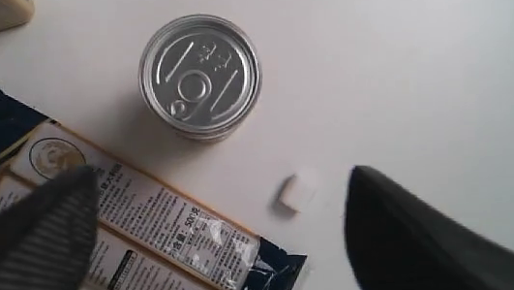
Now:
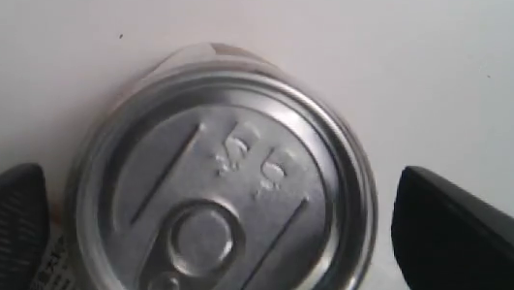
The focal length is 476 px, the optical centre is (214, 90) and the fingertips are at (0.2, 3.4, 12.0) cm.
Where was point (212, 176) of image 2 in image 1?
[197, 62]
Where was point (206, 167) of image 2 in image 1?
[195, 58]
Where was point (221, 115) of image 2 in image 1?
[201, 38]
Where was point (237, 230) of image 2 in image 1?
[208, 83]
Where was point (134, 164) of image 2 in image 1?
[166, 56]
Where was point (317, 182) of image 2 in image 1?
[240, 65]
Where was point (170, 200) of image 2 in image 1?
[180, 71]
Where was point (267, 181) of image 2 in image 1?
[220, 64]
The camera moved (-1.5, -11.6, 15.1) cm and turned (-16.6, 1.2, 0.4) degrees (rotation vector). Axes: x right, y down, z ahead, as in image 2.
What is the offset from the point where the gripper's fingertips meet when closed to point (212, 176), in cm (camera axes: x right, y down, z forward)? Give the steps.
Same point in image 1: (197, 62)
Lens distortion: small
Corrected for the turn = (197, 62) rotated by (16.6, -1.2, -0.4) degrees = (185, -83)
Disparity in y = -83 − 176 = -259 px
Pixels from centre = -83 − 90 = -173 px
Depth = (focal length × move down − pixels from centre × move ahead) ÷ disparity = (476 × (-11.6) − (-173) × 15.1) ÷ (-259) = (-5521.6 − (-2612.3)) ÷ (-259) = -2909.3 ÷ (-259) = 11.2 cm
Right of the camera = (x − centre x) × depth ÷ focal length = (212 − 214) × 11.2 ÷ 476 = 0.0 cm
Down from the camera = (y − centre y) × depth ÷ focal length = (176 − 90) × 11.2 ÷ 476 = 2.0 cm
Offset = (right, down, depth) − fingertips = (0.0, 2.0, 11.2) − (0.2, 3.4, 12.0) = (-0.2, -1.4, -0.8) cm
Would closing now pinch that exact spot? maybe
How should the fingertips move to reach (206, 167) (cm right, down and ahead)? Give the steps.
Same point in image 1: (195, 58)
Lens distortion: small
Corrected for the turn = (195, 58) rotated by (16.6, -1.2, -0.4) degrees = (183, -87)
Disparity in y = -87 − 167 = -254 px
Pixels from centre = -87 − 90 = -177 px
Depth = (focal length × move down − pixels from centre × move ahead) ÷ disparity = (476 × (-11.6) − (-177) × 15.1) ÷ (-254) = (-5521.6 − (-2672.7)) ÷ (-254) = -2848.9 ÷ (-254) = 11.2 cm
Right of the camera = (x − centre x) × depth ÷ focal length = (206 − 214) × 11.2 ÷ 476 = -0.2 cm
Down from the camera = (y − centre y) × depth ÷ focal length = (167 − 90) × 11.2 ÷ 476 = 1.8 cm
Offset = (right, down, depth) − fingertips = (-0.2, 1.8, 11.2) − (0.2, 3.4, 12.0) = (-0.4, -1.6, -0.8) cm
Would closing now pinch that exact spot? maybe
